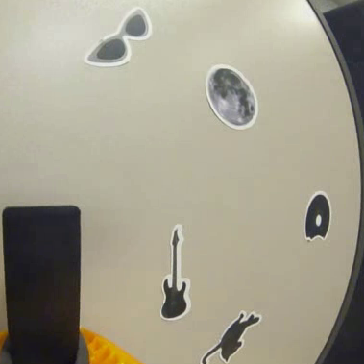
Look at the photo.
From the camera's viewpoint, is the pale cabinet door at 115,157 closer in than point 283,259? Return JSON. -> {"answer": true}
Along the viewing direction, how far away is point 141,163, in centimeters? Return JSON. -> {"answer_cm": 17.8}
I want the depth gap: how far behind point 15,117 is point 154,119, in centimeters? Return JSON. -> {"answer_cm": 3.9}
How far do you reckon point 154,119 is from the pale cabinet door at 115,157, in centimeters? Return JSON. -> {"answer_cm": 3.6}
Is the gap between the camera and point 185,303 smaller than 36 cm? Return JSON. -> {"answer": true}
